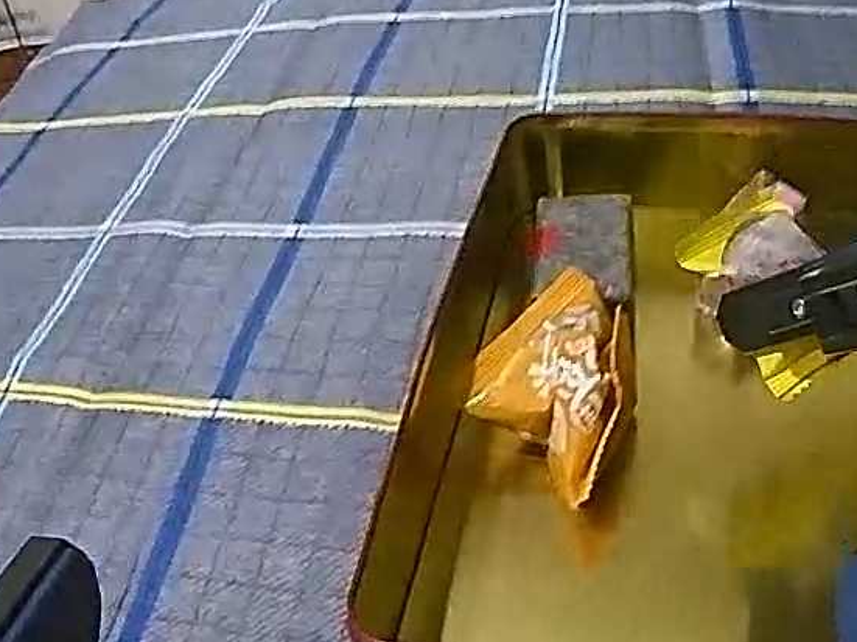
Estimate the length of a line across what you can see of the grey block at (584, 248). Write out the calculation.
Actual span ≈ 3.6 cm
Endpoints: (532, 248), (632, 248)
Apparent span = 632 - 532 = 100 px
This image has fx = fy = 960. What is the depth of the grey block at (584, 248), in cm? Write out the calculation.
Distance from the camera = focal length · actual span / apparent span = 960 · 3.6 / 100 = 34.6 cm
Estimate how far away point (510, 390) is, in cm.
29.4
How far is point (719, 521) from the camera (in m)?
0.284
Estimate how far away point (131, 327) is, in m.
0.391
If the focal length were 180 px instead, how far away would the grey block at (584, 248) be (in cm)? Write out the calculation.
Distance from the camera = focal length · actual span / apparent span = 180 · 3.6 / 100 = 6.5 cm
